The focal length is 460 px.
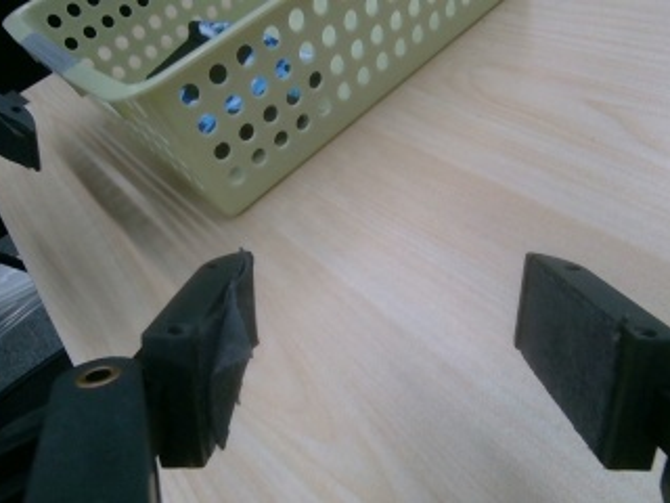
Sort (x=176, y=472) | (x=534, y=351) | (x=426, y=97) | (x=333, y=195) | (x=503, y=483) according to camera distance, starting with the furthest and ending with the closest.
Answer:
1. (x=426, y=97)
2. (x=333, y=195)
3. (x=176, y=472)
4. (x=503, y=483)
5. (x=534, y=351)

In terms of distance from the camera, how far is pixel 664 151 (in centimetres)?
19.1

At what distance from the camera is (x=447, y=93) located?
25.7cm

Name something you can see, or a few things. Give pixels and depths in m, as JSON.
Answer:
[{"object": "basket", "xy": [248, 116], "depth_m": 0.213}]

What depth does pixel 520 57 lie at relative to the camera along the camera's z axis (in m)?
0.259

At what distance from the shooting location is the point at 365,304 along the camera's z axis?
18.7cm

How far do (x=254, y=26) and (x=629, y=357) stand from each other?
7.16 inches

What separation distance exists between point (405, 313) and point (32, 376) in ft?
1.399

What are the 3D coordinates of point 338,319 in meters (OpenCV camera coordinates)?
(0.001, 0.028, 0.186)

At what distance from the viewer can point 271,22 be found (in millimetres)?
194

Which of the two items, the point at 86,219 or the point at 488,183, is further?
the point at 86,219

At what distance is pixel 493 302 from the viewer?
171 millimetres

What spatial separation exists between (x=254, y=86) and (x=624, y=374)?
189 millimetres

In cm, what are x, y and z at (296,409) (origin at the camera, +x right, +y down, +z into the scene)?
(-1.4, 5.8, 16.8)

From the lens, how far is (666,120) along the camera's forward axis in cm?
20.1

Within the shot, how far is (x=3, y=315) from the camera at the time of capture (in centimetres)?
124.7

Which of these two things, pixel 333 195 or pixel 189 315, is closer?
pixel 189 315

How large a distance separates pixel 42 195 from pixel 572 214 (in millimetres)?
323
